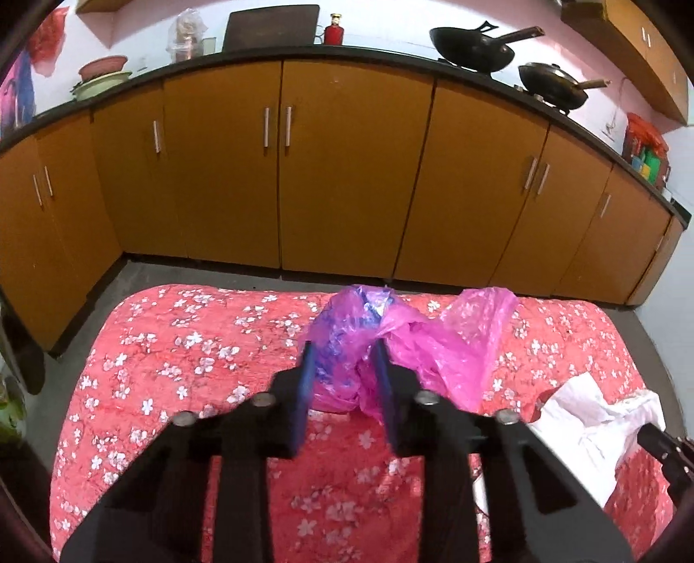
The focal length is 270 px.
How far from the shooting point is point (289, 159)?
657mm

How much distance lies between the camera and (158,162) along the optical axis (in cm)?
63.6

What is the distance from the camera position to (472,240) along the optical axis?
0.802 m

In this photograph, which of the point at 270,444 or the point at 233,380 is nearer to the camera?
the point at 270,444

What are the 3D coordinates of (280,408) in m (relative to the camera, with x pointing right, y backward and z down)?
(-0.020, -0.074, 0.039)

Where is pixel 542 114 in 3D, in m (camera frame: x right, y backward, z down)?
(0.573, -0.501, -0.488)

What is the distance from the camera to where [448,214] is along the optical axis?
747mm

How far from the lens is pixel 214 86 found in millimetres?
506

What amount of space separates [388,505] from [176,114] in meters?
0.908

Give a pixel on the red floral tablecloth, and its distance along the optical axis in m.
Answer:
[174,347], 0.148 m

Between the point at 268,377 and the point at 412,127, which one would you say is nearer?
the point at 268,377

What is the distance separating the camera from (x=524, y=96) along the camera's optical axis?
0.474 meters

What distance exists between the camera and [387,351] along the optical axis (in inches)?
4.08

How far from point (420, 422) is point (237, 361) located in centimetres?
12.1

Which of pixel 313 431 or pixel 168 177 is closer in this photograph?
pixel 313 431

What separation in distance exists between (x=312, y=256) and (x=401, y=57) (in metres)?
0.655

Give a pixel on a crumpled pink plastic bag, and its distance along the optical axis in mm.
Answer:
(434, 342), 128 mm

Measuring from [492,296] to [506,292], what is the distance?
0.014 meters

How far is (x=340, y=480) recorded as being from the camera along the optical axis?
109mm

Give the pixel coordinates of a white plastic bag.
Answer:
(586, 416)
